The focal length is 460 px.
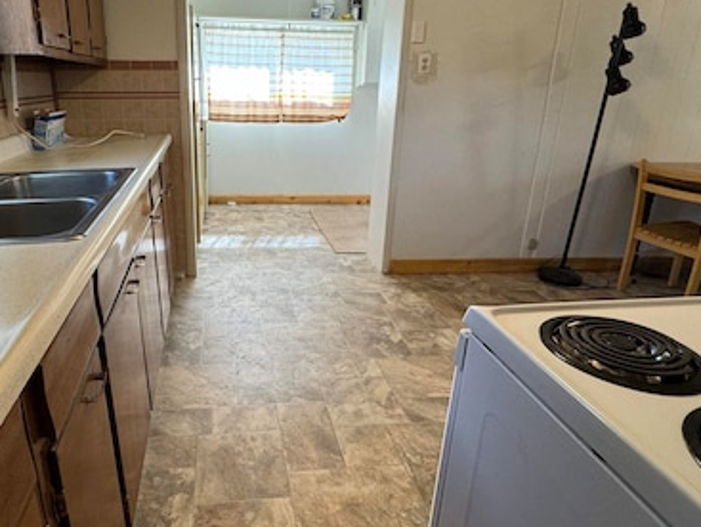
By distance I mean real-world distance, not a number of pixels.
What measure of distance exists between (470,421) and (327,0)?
14.4 feet

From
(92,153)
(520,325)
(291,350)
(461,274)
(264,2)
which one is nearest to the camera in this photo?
(520,325)

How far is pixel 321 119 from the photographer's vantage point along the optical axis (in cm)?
462

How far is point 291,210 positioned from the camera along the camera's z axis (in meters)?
4.66

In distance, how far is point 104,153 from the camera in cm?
193

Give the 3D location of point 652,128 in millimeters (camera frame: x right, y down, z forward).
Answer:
(1927, -917, 3419)

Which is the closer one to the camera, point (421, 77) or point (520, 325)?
point (520, 325)

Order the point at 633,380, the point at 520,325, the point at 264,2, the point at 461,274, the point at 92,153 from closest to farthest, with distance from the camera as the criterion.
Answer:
the point at 633,380, the point at 520,325, the point at 92,153, the point at 461,274, the point at 264,2

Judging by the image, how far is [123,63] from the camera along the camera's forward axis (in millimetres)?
2407

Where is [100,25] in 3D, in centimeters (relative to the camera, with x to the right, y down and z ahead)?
(-136, -129, 220)

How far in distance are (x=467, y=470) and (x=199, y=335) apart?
175 cm

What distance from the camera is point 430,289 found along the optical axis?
3.16m

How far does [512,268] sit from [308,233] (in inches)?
63.0

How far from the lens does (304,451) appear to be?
1.70 m

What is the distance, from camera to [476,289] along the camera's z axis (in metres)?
3.23

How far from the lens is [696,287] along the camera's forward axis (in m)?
2.87

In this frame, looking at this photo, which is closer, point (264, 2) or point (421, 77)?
point (421, 77)

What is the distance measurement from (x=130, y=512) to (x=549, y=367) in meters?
1.17

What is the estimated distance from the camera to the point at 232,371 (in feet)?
6.81

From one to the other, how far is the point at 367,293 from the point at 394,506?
5.11ft

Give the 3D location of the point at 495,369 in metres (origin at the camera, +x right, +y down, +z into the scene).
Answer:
(0.21, 0.16, 0.80)

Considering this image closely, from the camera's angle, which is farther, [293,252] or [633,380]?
[293,252]

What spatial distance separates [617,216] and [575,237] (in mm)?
304
